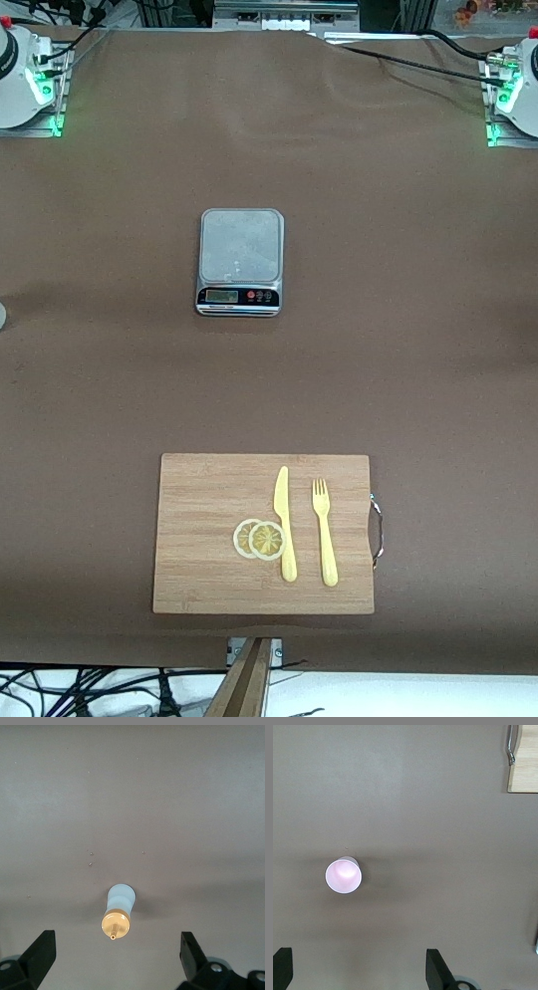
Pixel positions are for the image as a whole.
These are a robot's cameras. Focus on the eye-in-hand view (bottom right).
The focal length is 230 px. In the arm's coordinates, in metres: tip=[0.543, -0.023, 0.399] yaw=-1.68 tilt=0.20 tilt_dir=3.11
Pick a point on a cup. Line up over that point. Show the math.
Cup: at (344, 875)
Going straight down, the gripper lands at: (367, 846)
Gap right in the image ≈ -0.059 m
Gap up in the image ≈ -0.070 m
Image right, in the arm's axes = (cos(yaw), sin(yaw)) = (cos(-1.68), sin(-1.68)) = (-0.109, -0.994)
Image up, in the arm's axes = (-sin(yaw), cos(yaw)) = (0.994, -0.109)
Move = gap right × image right + gap up × image up = -0.059 × (-0.109, -0.994) + (-0.070) × (0.994, -0.109) = (-0.063, 0.066) m
Target = tip + move = (0.543, -0.023) + (-0.063, 0.066) = (0.480, 0.043) m
Distance to move = √((-0.063)² + 0.066²) = 0.091 m
Already lined up (within 0.02 m)? 0.091 ≥ 0.02, so no
